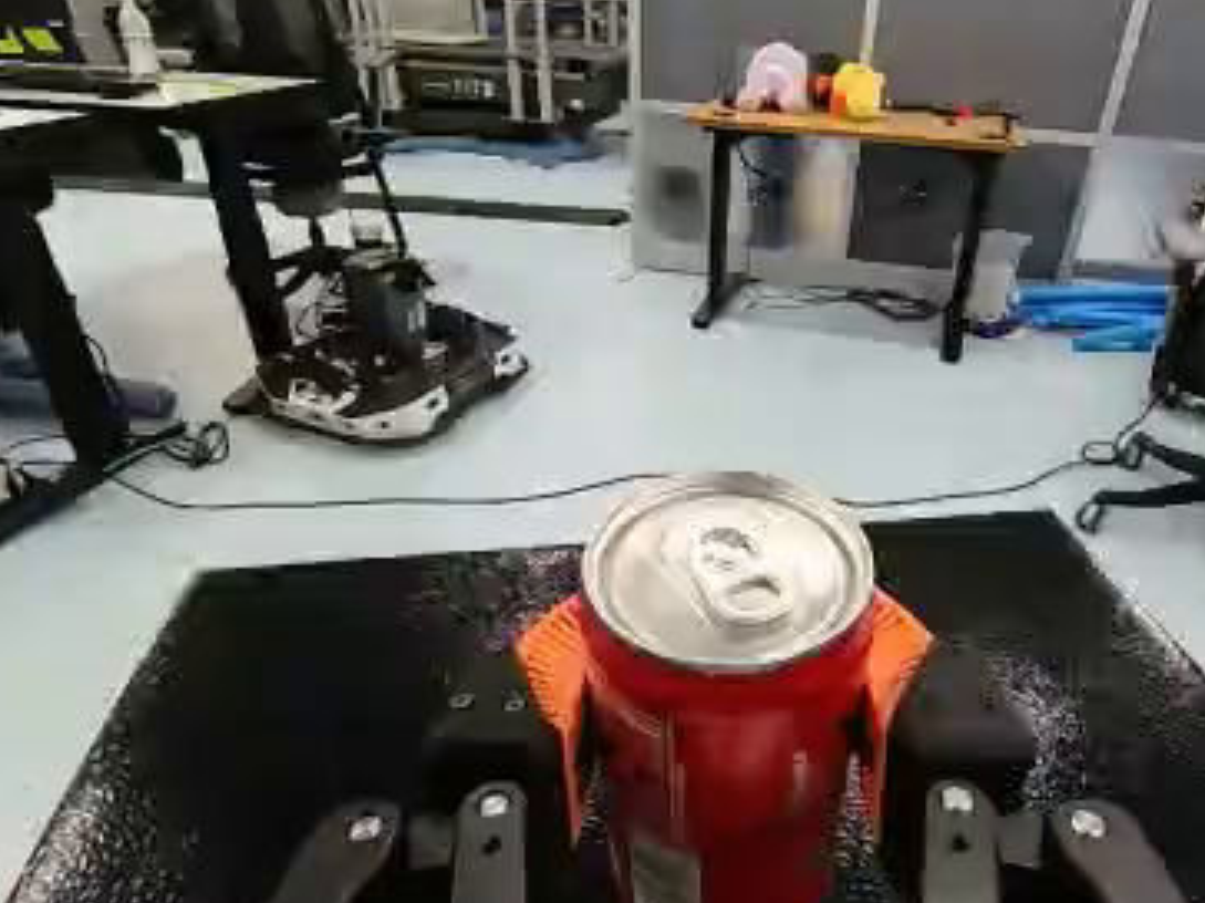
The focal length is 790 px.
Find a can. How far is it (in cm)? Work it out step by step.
Location: (728, 579)
Endpoints: (592, 703), (847, 721)
Apparent size = √((847 − 592)² + (721 − 703)²) = 256 px
Real size ≈ 5.0 cm
Depth = focal length × real size ÷ apparent size = 790 × 5.0 ÷ 256 = 15.4 cm
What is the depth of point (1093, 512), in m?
1.872
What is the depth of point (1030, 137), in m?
2.746
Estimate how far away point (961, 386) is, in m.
2.501
